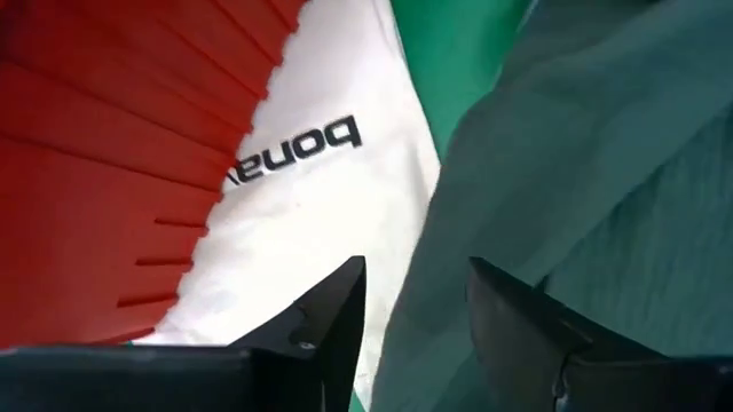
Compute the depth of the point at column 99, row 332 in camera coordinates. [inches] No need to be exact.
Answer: approximately 10 inches
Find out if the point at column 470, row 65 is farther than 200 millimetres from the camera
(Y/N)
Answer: Y
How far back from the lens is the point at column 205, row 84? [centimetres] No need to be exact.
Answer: approximately 25 centimetres
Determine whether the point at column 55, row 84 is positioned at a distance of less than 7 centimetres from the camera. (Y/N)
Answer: N
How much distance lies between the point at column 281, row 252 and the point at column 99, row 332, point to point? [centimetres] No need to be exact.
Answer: approximately 14 centimetres
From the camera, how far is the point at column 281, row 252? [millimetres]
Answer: approximately 297 millimetres
